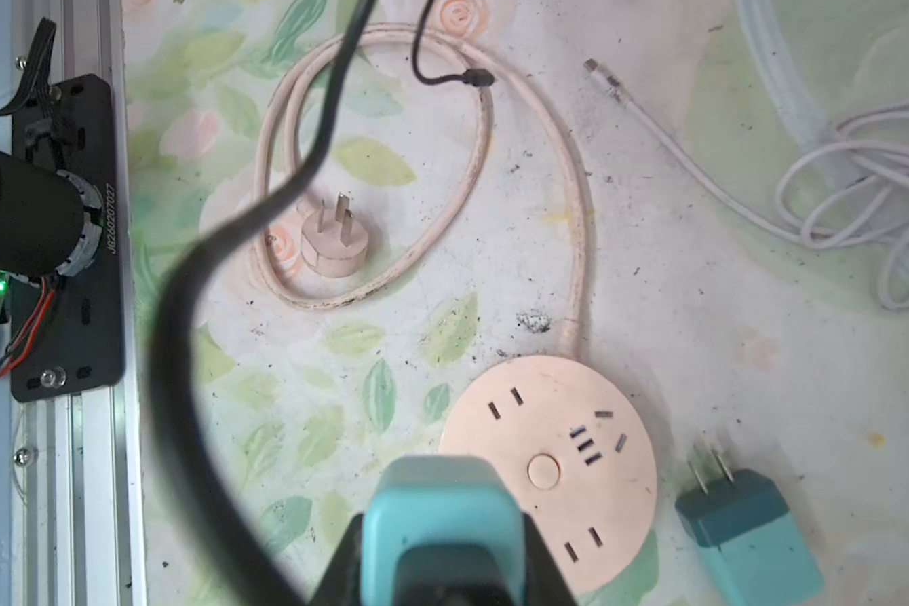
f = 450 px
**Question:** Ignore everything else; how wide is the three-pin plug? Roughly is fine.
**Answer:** 4 cm.

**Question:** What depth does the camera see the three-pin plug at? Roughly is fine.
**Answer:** 24 cm.

